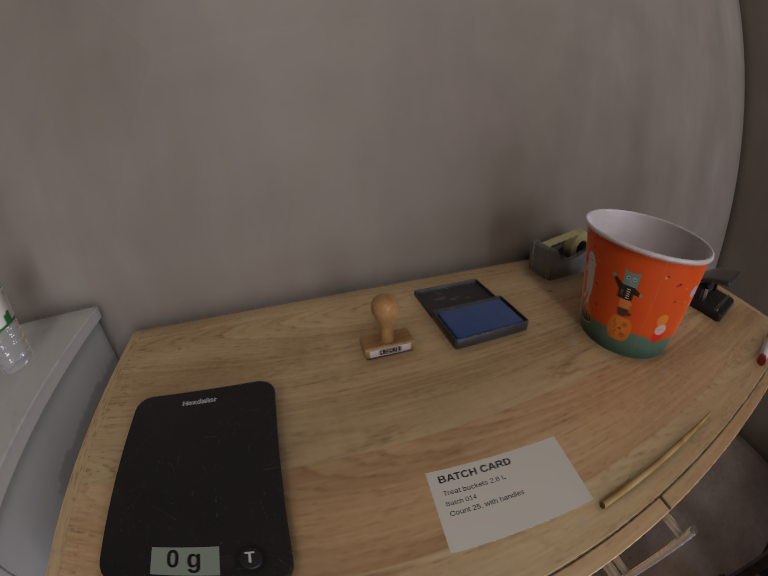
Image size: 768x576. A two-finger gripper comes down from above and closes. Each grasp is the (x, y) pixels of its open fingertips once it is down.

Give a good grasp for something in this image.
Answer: [[658, 445], [676, 464]]

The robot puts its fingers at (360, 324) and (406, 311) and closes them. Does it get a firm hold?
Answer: Yes

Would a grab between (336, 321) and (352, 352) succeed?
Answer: No

